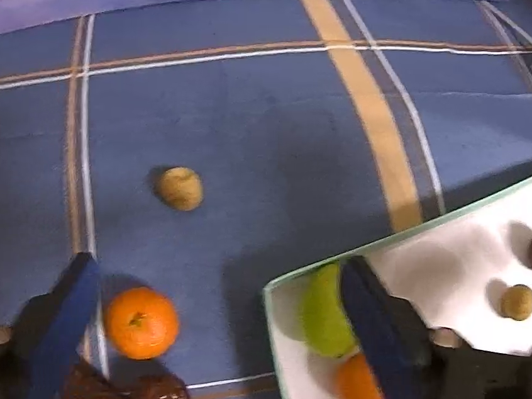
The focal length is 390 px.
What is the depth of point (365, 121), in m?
0.26
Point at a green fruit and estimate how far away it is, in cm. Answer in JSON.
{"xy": [327, 328], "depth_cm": 17.1}
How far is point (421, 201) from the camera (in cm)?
23.7
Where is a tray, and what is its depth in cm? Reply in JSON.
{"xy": [453, 265], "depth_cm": 21.7}
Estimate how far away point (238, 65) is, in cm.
28.3
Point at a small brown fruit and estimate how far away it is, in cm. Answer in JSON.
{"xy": [180, 189], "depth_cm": 21.8}
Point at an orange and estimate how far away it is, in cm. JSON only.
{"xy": [141, 322], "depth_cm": 17.6}
